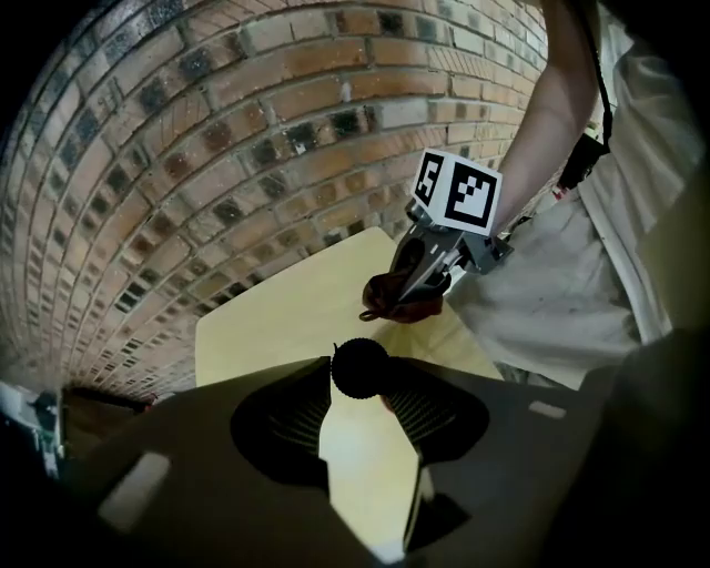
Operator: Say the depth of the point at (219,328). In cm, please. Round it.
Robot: It's 36cm away.
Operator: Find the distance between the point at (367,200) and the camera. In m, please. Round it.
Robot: About 0.38m from the camera.
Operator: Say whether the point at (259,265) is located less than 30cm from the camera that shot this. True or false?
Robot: false
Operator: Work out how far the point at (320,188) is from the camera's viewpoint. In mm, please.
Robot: The point at (320,188) sits about 305mm away.
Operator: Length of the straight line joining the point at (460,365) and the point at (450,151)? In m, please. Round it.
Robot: Best guess: 0.51m.
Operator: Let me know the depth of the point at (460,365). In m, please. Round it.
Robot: 0.24m or so.
